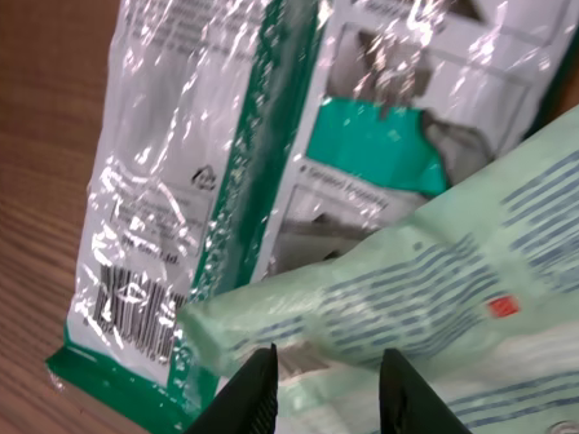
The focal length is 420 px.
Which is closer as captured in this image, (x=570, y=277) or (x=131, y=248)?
(x=570, y=277)

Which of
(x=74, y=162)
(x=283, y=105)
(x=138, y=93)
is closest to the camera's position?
(x=283, y=105)

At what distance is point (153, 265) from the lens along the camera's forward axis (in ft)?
0.51

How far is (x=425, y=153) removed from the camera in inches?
4.50

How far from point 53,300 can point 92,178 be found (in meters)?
0.07

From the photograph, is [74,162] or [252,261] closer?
[252,261]

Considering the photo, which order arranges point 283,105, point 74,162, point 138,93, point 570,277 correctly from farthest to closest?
point 74,162 → point 138,93 → point 283,105 → point 570,277

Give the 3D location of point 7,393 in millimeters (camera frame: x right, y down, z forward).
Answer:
(-145, 91, 230)

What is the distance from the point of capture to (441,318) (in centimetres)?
10.4

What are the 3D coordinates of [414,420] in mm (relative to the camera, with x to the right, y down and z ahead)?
(19, 31, 62)

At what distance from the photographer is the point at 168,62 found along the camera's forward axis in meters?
0.14

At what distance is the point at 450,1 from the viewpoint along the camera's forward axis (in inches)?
4.25

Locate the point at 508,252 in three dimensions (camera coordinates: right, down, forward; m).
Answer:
(0.054, 0.009, 0.099)

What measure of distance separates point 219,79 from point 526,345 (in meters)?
0.12

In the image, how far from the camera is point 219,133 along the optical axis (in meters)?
0.14

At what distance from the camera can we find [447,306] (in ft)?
0.34

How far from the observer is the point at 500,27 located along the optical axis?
4.09 inches

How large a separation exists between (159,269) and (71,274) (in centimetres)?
6.3

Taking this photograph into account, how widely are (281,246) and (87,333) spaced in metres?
0.09

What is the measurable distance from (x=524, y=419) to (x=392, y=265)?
0.193ft

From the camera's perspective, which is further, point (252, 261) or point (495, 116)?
point (252, 261)

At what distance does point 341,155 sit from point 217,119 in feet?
0.14

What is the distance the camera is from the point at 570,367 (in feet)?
0.33
